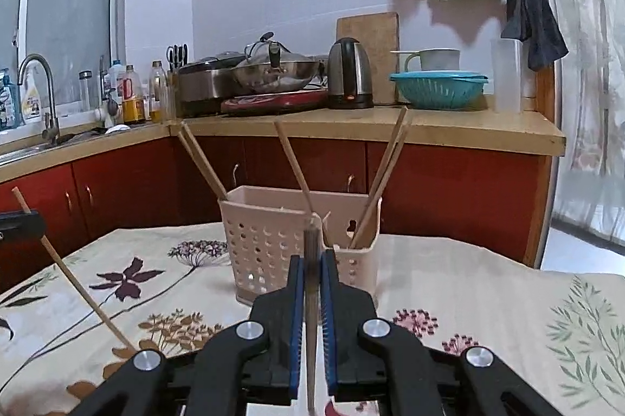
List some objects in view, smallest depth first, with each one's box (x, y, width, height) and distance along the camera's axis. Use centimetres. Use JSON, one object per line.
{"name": "beige plastic basket", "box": [220, 186, 160, 117], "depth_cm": 35.5}
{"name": "blue plastic basket", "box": [390, 71, 98, 39], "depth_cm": 84.7}
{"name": "black electric kettle", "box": [327, 37, 46, 72], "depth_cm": 96.2}
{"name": "silver faucet", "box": [18, 53, 42, 92], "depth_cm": 101.0}
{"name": "wooden cutting board", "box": [337, 12, 63, 93], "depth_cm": 110.9}

